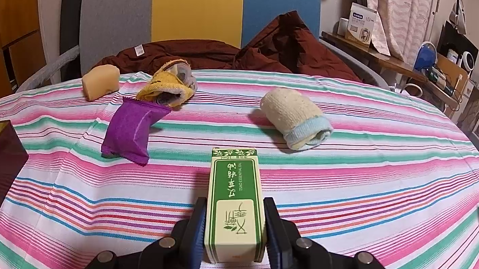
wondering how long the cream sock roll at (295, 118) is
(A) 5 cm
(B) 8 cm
B
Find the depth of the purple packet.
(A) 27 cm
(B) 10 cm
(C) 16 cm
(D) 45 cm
C
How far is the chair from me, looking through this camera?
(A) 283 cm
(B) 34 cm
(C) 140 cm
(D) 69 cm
D
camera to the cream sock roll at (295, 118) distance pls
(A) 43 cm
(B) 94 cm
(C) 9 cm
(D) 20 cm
D
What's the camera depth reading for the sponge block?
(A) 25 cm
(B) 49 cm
A
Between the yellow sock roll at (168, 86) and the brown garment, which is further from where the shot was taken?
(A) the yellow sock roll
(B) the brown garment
B
